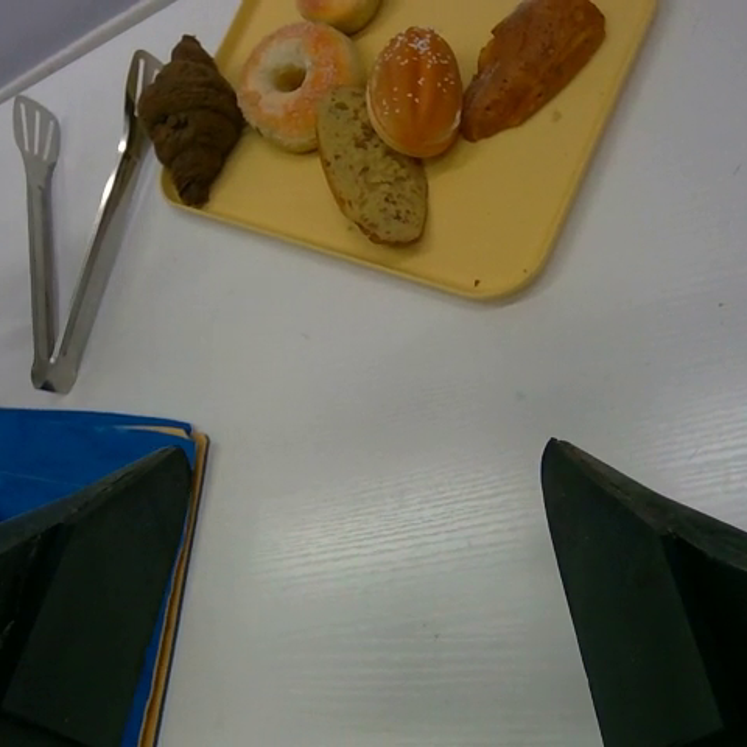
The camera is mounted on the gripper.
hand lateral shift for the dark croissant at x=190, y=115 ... Left 0.124m.
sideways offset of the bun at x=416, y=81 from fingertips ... Right 0.023m.
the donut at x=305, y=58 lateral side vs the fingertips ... Left.
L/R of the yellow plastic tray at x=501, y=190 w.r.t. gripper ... Right.
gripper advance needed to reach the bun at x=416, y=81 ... 0.251m.
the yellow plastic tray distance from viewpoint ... 0.343m.
